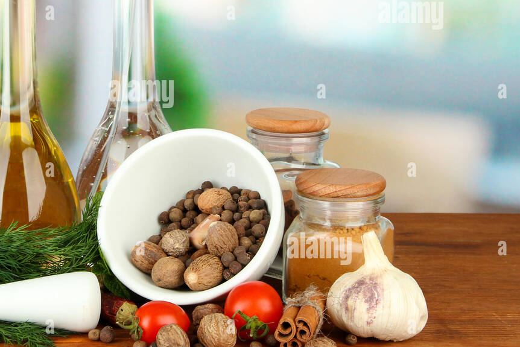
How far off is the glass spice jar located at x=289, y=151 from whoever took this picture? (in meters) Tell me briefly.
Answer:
Roughly 0.728m from the viewpoint.
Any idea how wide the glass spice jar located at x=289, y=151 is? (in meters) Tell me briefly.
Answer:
Something like 0.050m.
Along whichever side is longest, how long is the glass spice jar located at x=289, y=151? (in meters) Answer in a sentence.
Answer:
I'd say 0.096m.
